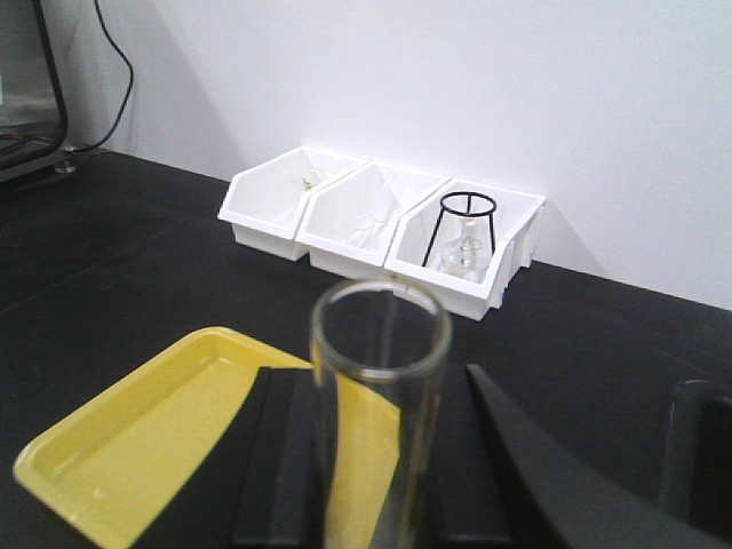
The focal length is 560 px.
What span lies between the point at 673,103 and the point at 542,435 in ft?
2.564

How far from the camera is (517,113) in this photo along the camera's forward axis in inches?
33.38

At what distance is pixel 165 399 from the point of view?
2.117ft

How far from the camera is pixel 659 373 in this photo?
27.10 inches

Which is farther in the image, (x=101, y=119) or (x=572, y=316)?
(x=101, y=119)

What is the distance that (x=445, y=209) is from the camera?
797 millimetres

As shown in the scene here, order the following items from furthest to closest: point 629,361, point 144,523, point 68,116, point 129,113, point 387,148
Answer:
point 129,113 > point 68,116 > point 387,148 > point 629,361 > point 144,523

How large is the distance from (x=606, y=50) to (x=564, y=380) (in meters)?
0.436

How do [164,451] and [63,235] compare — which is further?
[63,235]

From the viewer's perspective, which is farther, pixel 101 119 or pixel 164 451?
pixel 101 119

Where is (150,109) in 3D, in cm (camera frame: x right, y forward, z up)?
(-47.7, 126.8, 32.8)

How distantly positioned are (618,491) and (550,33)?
2.658ft

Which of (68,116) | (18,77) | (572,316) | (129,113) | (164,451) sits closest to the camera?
(164,451)

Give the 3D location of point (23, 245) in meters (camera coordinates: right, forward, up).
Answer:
(-0.584, 0.976, 0.018)

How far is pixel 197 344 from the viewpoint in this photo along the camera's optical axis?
0.695 m

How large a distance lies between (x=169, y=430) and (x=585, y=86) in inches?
27.03

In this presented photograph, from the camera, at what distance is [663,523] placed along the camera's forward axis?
6.8cm

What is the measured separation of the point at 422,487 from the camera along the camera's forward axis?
0.287 ft

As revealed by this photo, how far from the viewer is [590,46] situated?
29.96 inches

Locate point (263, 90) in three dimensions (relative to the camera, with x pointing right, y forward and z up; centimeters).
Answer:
(-19.2, 108.0, 31.5)

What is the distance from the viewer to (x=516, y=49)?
2.665 ft

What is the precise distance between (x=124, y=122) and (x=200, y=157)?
23.9 cm

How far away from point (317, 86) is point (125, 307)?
500 mm
